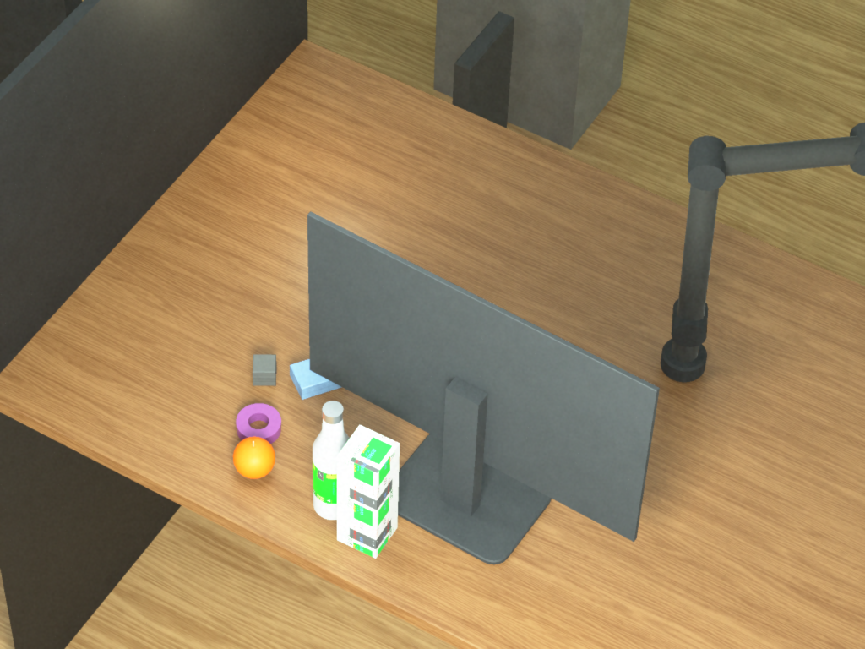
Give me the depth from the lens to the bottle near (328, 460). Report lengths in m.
about 3.72 m
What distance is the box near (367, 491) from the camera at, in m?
about 3.67 m
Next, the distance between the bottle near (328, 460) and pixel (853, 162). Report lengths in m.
about 0.88 m
